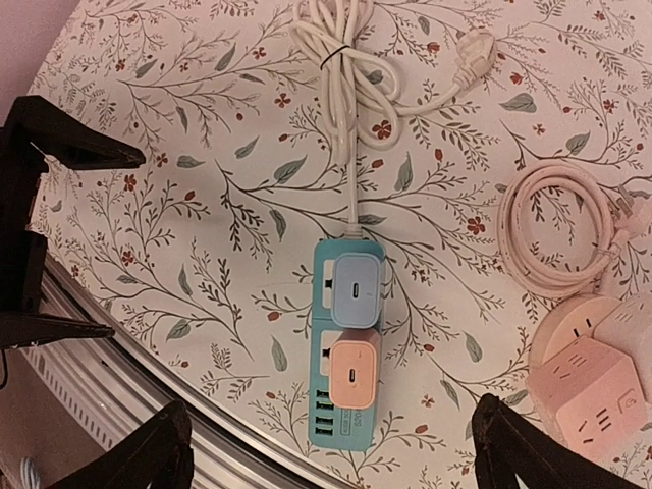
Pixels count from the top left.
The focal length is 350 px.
move to the teal power strip in tool frame (cm; use signs: + is right and up and forward) = 0.6, -13.4, 9.0
nearer jaws the pale cube socket block at <585, 392> vs the pink rectangular plug adapter at <357, 350> = pink rectangular plug adapter
